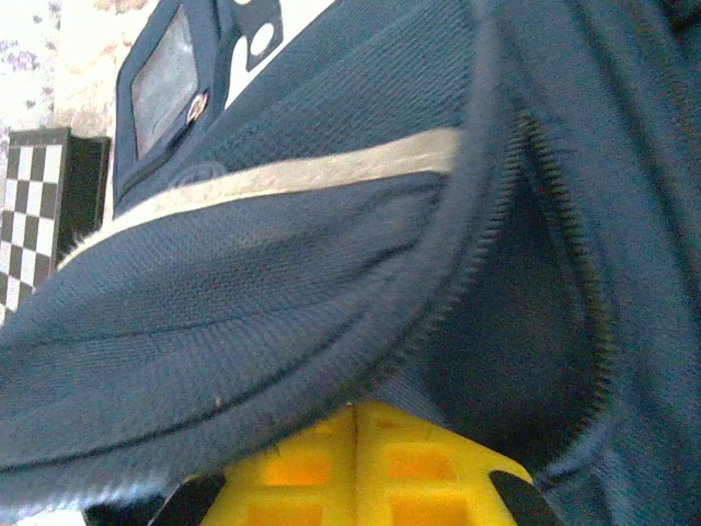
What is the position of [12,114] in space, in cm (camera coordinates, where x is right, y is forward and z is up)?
(-46.2, 57.5, 20.1)

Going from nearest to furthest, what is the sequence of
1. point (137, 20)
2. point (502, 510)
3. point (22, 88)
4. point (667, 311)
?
point (502, 510) → point (667, 311) → point (137, 20) → point (22, 88)

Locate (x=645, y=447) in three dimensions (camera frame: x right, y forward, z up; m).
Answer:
(0.063, 0.091, -0.040)

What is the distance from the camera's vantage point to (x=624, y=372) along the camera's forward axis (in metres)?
0.091

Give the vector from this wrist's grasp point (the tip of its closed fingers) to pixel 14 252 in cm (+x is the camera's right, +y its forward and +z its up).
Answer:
(-41.4, 42.4, 4.8)

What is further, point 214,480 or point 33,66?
point 33,66

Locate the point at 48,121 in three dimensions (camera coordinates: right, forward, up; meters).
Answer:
(-0.422, 0.588, 0.197)

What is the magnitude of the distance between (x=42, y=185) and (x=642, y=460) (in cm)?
57.7

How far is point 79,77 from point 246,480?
62.3 centimetres

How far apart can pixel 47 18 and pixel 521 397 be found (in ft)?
2.550

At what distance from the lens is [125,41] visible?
18.17 inches

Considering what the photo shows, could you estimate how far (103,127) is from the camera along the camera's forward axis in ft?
1.586

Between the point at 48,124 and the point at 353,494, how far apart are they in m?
0.712

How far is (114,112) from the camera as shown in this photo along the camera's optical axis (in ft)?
1.541

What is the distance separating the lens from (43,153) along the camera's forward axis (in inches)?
18.79

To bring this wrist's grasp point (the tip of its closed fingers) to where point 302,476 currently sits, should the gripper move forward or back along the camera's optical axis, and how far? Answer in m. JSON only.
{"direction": "back", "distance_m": 0.022}

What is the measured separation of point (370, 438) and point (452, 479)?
1.6 centimetres

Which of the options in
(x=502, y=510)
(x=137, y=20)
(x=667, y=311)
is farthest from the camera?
(x=137, y=20)

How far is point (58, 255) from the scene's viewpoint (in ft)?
1.480

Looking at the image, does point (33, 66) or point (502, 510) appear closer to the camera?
point (502, 510)

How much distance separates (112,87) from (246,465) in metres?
0.533

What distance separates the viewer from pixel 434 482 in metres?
0.061

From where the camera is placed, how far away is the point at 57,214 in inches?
17.75

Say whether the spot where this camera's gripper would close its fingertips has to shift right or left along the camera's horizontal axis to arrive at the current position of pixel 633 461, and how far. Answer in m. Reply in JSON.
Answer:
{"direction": "right", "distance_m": 0.060}

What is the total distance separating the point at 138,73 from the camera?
0.425m

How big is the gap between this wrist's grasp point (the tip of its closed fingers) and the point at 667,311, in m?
0.073

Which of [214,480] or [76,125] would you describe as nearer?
[214,480]
